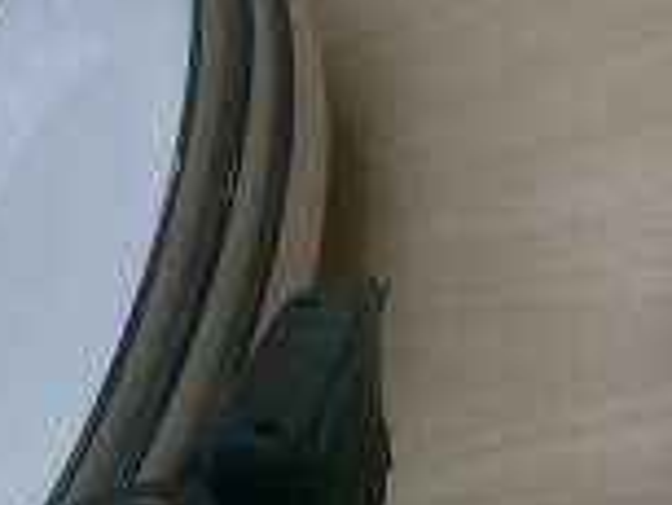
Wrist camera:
(1) Is the spot at (32, 441) set back farther from the camera than the spot at (230, 212)?
Solution: Yes.
(2) For this image, determine the depth of the spot at (151, 502). I need it in cm.
Solution: 7.0 centimetres.
(3) Straight-line distance, the spot at (529, 120) to the spot at (568, 489)? I need it in cm.
Solution: 6.1 centimetres.
(4) I need the depth offset of the spot at (85, 230) relative to the spot at (529, 120), please. I need it in cm.
Solution: 6.1 centimetres.
(5) Of the spot at (568, 489) and the spot at (423, 410), which lies nearer to the camera?
Solution: The spot at (568, 489).
